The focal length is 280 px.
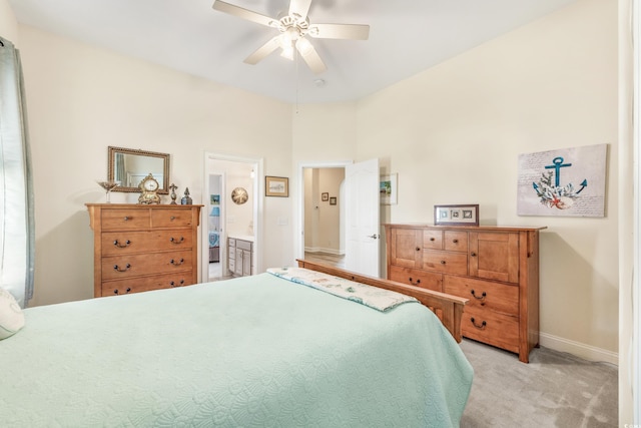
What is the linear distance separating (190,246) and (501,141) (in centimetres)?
353

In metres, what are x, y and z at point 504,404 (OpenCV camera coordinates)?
(1.22, 1.26, 1.86)

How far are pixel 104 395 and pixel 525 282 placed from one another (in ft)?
9.36

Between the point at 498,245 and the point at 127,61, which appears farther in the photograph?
the point at 127,61

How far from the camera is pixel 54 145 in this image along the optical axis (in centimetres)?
283

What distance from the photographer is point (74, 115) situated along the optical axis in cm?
293

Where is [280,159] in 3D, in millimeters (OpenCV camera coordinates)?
(-655, -895, 4637)

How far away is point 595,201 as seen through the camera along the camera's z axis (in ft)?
7.77

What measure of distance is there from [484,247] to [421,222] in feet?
3.53

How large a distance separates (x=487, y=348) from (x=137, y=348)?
2.84 m

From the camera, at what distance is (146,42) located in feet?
9.82

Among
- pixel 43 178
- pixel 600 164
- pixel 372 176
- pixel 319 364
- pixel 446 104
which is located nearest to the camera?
pixel 319 364

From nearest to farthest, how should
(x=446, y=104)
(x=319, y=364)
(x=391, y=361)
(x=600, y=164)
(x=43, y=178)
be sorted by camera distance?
(x=319, y=364) → (x=391, y=361) → (x=600, y=164) → (x=43, y=178) → (x=446, y=104)

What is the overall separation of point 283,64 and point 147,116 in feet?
5.78

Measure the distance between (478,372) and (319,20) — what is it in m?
3.38

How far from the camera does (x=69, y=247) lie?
9.55ft

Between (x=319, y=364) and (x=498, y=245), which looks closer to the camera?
(x=319, y=364)

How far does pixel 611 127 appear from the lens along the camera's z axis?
2.30 metres

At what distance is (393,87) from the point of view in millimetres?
4012

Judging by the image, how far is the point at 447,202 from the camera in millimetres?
3381

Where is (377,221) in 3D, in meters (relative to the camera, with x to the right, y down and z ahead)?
(0.81, 0.10, 4.01)

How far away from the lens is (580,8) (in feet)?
8.04
